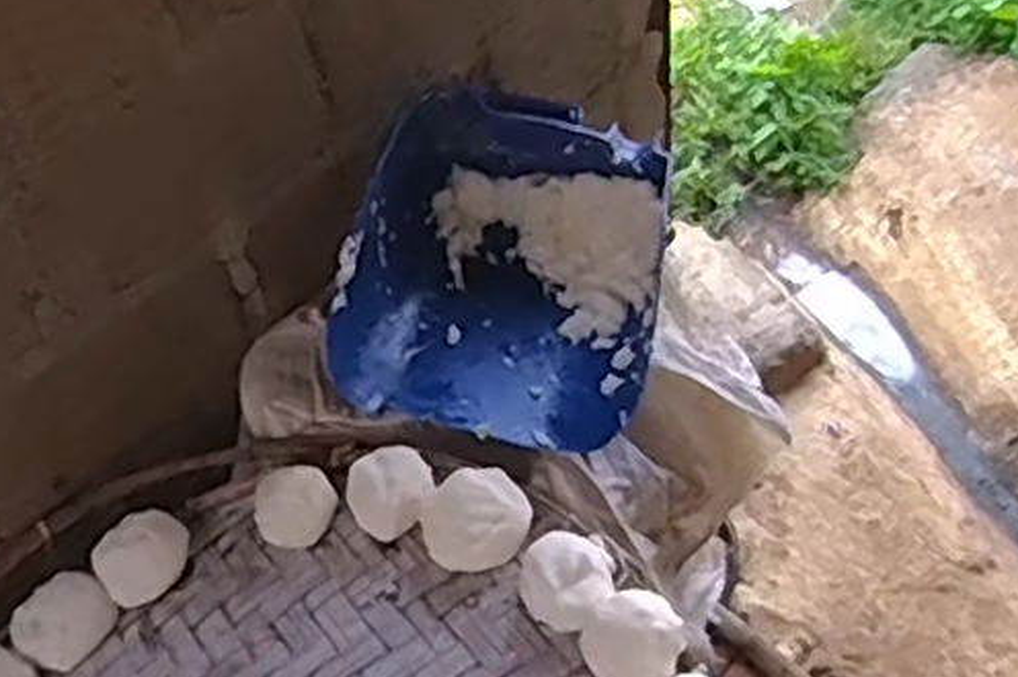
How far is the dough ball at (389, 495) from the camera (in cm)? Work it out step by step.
Edges: (389, 445), (389, 544)
Physical size ≈ 8.6 cm
Apparent size = 544 - 445 = 99 px
Focal length ≈ 1160 px
Distance from the camera = focal length × physical size / apparent size = 1160 × 8.6 / 99 = 100.8 cm
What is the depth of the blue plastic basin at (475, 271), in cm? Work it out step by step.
Edges: (542, 99), (473, 437)
Physical size ≈ 33.0 cm
Apparent size = √((542 - 473)² + (437 - 99)²) = 345 px
Distance from the camera = focal length × physical size / apparent size = 1160 × 33.0 / 345 = 111.0 cm
